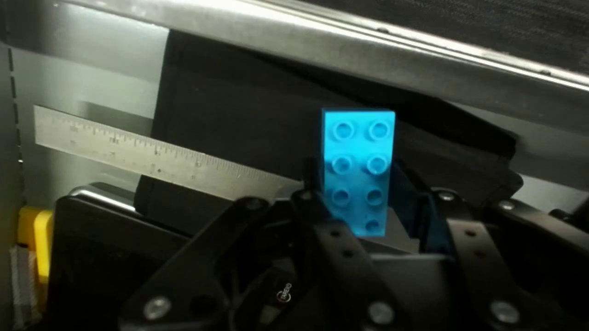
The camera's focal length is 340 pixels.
> Which one is less deep in the scene, the spot near x=221, y=101 or the point at x=216, y=294?
the point at x=216, y=294
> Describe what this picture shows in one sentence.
A black robotic gripper is at a bright blue studded toy brick, with a metal ruler, dark items and a bit of yellow lying on a pale surface behind it.
> Tell me how far into the scene the point at x=560, y=317 sits, measured from the camera.
0.077 metres
> Looking at this photo, what's the depth of the point at x=550, y=296?
0.102 metres
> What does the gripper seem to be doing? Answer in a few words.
Picking up or holding a block
> How far off is the point at x=65, y=219 from whoever took this picture?
0.250 metres
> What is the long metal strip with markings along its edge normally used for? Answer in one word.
Measuring
